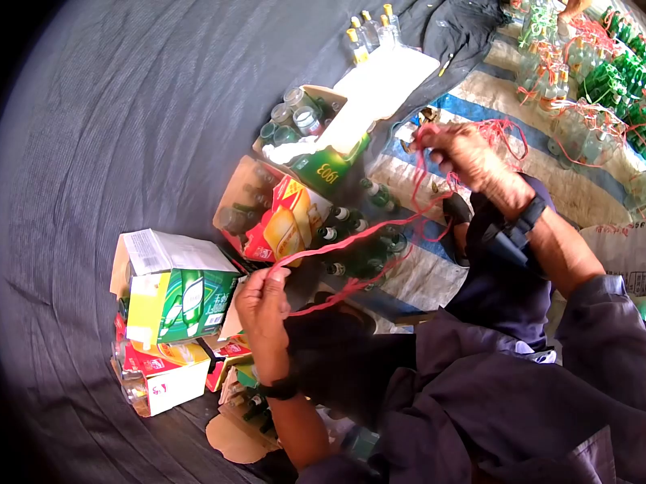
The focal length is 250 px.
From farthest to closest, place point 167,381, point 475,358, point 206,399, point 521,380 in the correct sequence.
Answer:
point 206,399 → point 167,381 → point 475,358 → point 521,380

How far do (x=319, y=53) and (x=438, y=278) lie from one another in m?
1.00

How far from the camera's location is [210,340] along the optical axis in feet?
2.58

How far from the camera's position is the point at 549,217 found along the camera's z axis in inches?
8.52

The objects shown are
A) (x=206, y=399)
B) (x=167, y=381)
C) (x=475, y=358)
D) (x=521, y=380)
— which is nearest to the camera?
(x=521, y=380)

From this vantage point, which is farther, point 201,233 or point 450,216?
point 201,233

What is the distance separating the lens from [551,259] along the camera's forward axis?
226 millimetres

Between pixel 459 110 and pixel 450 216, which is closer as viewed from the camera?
pixel 450 216

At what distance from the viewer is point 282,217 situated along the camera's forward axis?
76.7 cm

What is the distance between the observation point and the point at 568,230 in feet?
0.66

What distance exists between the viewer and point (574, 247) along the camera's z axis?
193 millimetres

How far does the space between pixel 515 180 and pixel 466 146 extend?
7.9cm

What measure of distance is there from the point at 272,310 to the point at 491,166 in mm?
330

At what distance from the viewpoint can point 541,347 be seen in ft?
0.95

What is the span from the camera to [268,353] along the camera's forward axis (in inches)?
11.41

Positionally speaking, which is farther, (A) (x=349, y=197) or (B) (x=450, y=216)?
(A) (x=349, y=197)

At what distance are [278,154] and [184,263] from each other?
41.3cm

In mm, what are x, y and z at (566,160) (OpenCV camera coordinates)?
(896, -320, 558)

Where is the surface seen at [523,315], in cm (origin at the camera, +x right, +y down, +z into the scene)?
(33.0, 12.8, 30.3)

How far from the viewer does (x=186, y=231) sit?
31.31 inches

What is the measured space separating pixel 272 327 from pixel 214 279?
47.8 cm

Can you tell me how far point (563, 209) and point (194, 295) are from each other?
4.140ft

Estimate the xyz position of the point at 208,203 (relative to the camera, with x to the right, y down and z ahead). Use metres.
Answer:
(-0.421, -0.137, 0.836)
